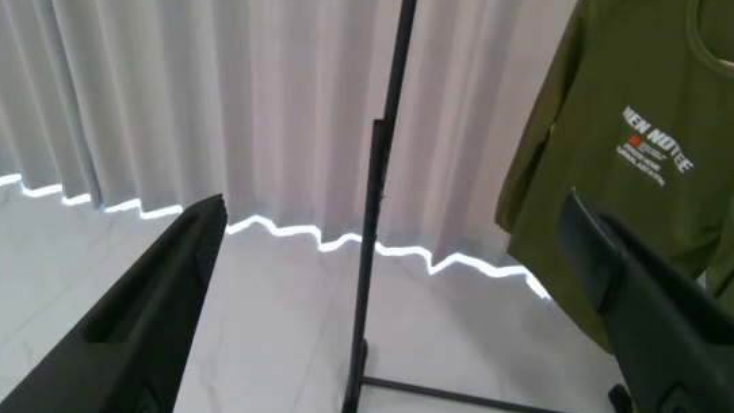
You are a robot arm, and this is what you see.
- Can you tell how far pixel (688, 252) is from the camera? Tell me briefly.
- The distance between the lens and pixel (688, 252) is 25.4 inches.
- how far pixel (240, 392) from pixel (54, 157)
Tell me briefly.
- A string stretched from pixel (240, 392) to pixel (54, 157) would measure 48.5 inches.
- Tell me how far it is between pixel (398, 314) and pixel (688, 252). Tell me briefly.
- The real-world distance between pixel (398, 314) and pixel (688, 252) is approximately 34.8 inches.
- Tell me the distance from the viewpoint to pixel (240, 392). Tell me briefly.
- Pixel (240, 392) appears at a camera distance of 43.5 inches.
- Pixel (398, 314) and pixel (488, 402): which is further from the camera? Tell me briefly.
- Depth comparison of pixel (398, 314) and pixel (488, 402): the farther is pixel (398, 314).
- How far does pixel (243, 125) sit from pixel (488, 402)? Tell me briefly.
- The vector from pixel (488, 402) to pixel (243, 125) has a length of 46.0 inches.
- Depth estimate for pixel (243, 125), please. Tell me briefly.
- Pixel (243, 125) is at a depth of 60.3 inches.
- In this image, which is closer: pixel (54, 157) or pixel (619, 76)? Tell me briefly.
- Between pixel (619, 76) and pixel (54, 157), the nearer to the camera turns out to be pixel (619, 76).
